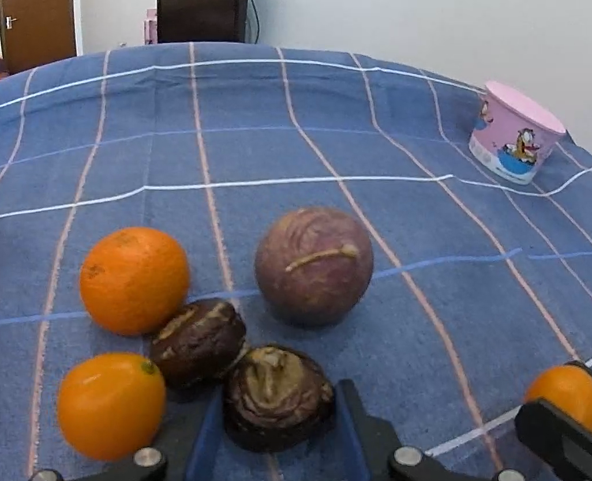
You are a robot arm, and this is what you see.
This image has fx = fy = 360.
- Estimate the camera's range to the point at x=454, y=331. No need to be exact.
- About 15 cm.
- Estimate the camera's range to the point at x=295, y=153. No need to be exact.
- About 27 cm.
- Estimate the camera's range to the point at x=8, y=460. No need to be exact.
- About 8 cm.
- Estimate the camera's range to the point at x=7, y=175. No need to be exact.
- About 22 cm.
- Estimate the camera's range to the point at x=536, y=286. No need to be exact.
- About 19 cm.
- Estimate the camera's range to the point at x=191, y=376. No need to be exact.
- About 10 cm.
